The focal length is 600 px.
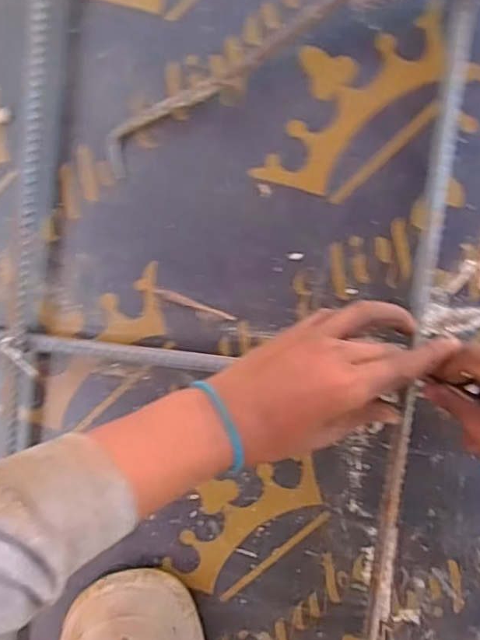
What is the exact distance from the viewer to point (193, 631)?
484 mm

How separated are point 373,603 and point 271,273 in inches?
9.89

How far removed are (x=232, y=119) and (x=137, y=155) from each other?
76 mm

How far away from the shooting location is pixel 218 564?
19.13 inches

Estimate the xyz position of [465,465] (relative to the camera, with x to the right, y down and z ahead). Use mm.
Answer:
(168, 108, 441)

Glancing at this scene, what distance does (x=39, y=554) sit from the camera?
0.265 metres

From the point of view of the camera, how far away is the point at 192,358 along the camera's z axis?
45.4 centimetres

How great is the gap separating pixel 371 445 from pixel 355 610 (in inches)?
5.16

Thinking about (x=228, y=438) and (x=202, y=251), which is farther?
(x=202, y=251)

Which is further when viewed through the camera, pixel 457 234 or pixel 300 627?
pixel 300 627

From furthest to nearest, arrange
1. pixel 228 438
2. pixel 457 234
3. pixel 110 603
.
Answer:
pixel 110 603
pixel 457 234
pixel 228 438

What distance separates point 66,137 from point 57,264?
9.8cm

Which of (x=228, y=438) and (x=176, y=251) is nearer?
(x=228, y=438)

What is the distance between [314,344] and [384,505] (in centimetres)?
15.0

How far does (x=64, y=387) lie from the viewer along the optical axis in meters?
0.489

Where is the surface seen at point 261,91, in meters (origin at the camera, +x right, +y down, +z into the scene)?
(0.015, -0.164, 0.424)

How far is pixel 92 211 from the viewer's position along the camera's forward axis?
18.09 inches

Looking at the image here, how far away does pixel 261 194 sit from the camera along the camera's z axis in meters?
0.435

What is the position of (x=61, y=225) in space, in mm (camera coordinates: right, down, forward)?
(-137, -73, 471)

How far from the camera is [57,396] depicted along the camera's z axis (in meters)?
0.490

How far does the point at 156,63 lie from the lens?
17.17 inches

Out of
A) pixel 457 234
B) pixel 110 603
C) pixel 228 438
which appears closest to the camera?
pixel 228 438

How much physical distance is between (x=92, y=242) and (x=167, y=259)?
6.0 cm
